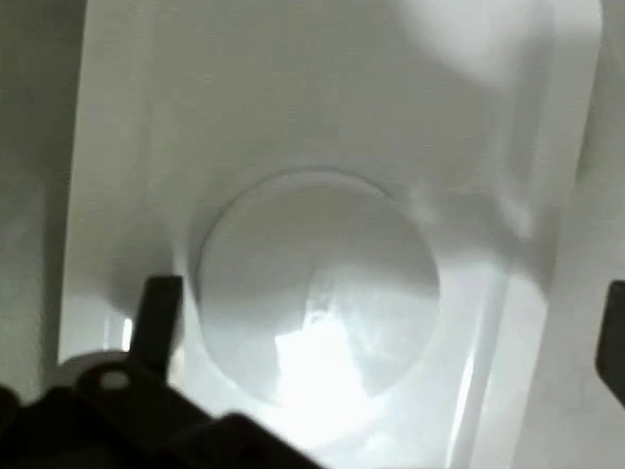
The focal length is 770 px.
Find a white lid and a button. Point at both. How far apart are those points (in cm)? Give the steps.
White lid: pixel (308, 68), depth ~ 18.3 cm
Button: pixel (318, 287), depth ~ 18.7 cm
Difference in the image plane ~ 5.2 cm
Depth difference = 18.7 - 18.3 = 0.4 cm
Straight-line distance = sqrt(difference in the image plane**2 + depth difference**2) = sqrt(5.2**2 + 0.4**2) = 5.2 cm
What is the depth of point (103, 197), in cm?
17.7
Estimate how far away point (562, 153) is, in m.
0.189
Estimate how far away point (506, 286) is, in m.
0.196
